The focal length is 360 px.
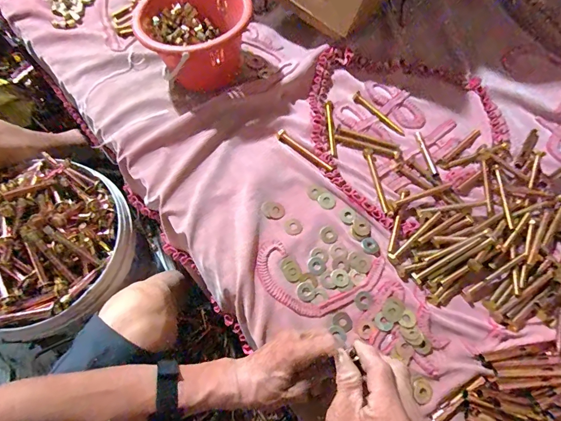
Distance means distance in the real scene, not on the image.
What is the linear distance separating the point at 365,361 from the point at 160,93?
0.503m

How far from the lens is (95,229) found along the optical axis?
0.605 metres

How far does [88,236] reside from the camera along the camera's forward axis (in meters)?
0.592

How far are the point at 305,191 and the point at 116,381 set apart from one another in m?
0.341

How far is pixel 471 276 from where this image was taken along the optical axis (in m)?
0.500

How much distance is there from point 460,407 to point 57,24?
2.885 feet

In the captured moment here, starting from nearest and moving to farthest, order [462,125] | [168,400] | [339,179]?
1. [168,400]
2. [339,179]
3. [462,125]

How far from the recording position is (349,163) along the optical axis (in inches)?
22.14

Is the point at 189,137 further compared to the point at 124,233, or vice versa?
the point at 124,233

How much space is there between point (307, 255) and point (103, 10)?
0.600 m

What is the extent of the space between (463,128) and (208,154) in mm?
430

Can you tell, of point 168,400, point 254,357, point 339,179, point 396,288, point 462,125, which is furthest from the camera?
point 462,125

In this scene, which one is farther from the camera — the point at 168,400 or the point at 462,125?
the point at 462,125

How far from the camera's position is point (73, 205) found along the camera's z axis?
1.967 feet

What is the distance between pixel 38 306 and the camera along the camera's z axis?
0.547 meters

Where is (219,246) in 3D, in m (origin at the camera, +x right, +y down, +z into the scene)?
(-0.086, 0.050, 0.500)

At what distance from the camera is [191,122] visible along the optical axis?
0.561 metres

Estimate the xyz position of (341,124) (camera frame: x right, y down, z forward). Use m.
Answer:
(0.101, -0.143, 0.594)

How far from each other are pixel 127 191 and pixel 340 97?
40.3cm

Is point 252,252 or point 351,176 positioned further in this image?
point 351,176

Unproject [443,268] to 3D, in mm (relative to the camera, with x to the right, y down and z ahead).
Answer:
(225, 81, 496)

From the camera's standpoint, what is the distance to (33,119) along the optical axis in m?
0.834

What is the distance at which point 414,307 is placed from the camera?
47.7 centimetres
